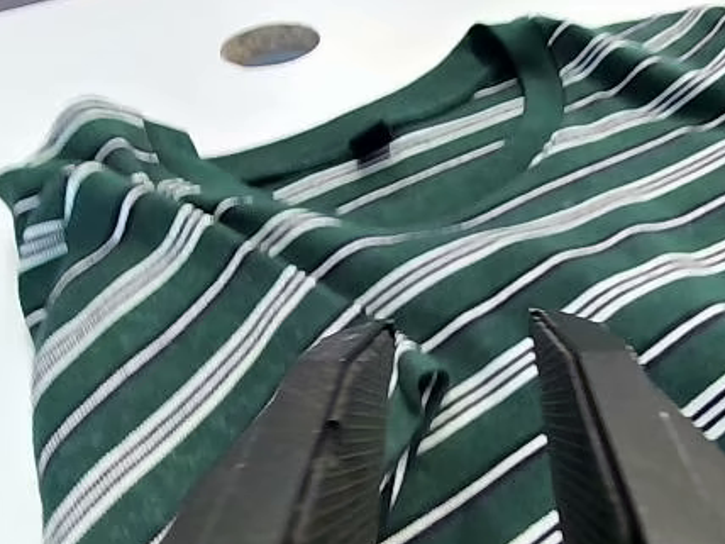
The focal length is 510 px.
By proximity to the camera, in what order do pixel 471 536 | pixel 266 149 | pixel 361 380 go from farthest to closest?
pixel 266 149 > pixel 471 536 > pixel 361 380

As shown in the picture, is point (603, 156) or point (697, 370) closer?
point (697, 370)

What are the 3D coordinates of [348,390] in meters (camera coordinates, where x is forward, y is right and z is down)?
(0.072, -0.002, 0.017)

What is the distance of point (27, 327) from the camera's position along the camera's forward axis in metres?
0.21

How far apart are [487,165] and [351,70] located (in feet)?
0.43

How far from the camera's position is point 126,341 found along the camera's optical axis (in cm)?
17.4

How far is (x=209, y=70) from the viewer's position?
1.105 ft

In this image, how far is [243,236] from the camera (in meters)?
0.20

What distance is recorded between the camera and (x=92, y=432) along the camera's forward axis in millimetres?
157

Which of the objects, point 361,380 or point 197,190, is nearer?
point 361,380

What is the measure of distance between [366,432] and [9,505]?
5.82 inches

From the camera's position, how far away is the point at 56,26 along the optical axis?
0.39 metres

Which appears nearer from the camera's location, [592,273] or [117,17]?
[592,273]

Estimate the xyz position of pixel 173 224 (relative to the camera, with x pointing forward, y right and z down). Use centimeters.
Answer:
(19.6, -6.7, -1.7)

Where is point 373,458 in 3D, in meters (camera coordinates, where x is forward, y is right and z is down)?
(0.079, 0.002, 0.029)

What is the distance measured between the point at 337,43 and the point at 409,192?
0.16 metres

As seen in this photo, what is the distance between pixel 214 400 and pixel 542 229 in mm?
133

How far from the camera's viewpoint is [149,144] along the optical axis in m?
0.24

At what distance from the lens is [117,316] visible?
181 millimetres

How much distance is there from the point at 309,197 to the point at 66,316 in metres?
0.10

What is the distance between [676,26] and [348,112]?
196 mm

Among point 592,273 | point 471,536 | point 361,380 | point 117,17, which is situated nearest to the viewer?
point 361,380

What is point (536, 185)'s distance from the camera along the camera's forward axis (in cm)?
22.4
